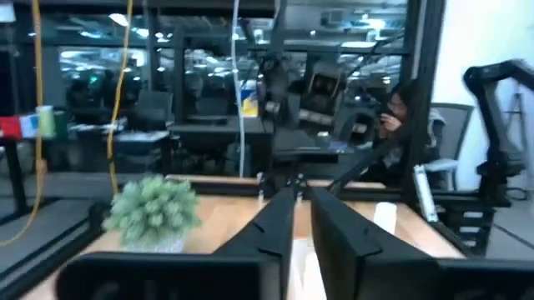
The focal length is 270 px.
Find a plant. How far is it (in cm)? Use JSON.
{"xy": [153, 216], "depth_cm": 41.7}
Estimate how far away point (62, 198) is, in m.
3.19
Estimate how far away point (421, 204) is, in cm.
69.3
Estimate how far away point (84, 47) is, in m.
3.23
